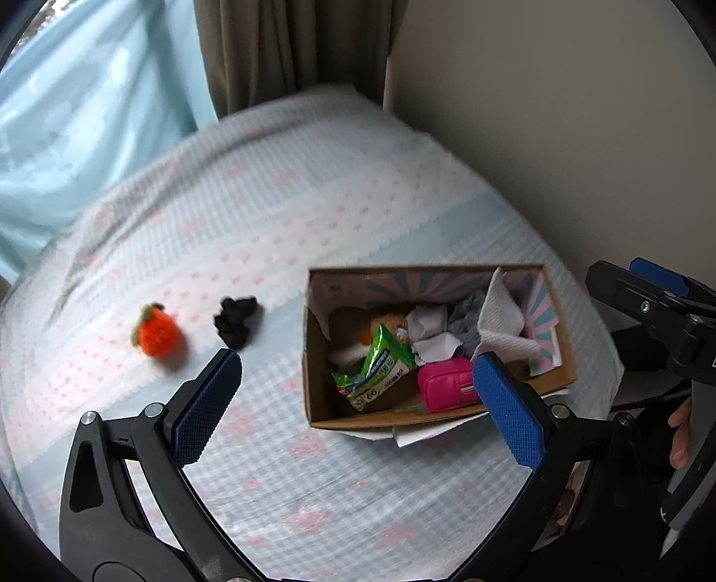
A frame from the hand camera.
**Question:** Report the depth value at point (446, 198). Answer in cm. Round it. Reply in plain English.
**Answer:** Its depth is about 50 cm.

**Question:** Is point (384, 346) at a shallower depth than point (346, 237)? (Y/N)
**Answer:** Y

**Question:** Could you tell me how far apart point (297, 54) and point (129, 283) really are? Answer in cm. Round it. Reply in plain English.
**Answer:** It's about 73 cm.

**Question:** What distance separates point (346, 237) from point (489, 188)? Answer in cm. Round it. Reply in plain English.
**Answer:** 35 cm or so.

